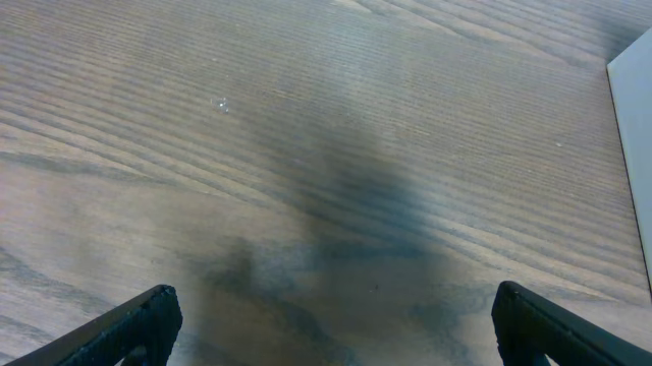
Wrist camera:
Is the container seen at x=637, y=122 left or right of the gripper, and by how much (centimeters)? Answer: My estimate is 20.8 centimeters to the right.
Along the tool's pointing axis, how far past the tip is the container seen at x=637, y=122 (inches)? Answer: About 5.7 inches.
